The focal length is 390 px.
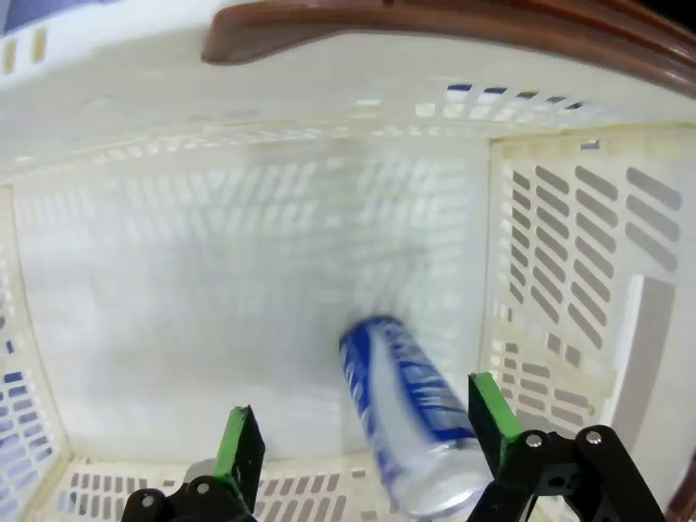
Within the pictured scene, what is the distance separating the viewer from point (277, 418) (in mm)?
272

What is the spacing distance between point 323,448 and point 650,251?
0.843 feet

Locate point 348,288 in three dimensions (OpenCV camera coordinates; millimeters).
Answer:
(5, 12, 258)

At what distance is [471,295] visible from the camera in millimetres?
274

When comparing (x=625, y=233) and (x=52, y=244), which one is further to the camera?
(x=52, y=244)

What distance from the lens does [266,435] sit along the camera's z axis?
273mm

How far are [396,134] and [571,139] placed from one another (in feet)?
0.353

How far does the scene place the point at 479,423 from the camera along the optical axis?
11.7cm

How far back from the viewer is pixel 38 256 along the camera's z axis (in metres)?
0.217

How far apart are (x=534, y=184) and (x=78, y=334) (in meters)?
0.317

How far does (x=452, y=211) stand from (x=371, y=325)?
0.094m

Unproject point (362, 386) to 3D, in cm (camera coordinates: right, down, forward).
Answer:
(1.2, 6.6, 21.7)

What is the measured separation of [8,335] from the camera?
20.8 centimetres

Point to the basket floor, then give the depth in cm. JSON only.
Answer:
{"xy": [196, 294], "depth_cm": 24.4}

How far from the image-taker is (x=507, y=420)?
4.04 inches

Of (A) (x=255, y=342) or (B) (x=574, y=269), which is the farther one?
(A) (x=255, y=342)

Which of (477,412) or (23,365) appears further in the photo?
(23,365)

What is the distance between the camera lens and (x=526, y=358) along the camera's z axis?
0.232 meters
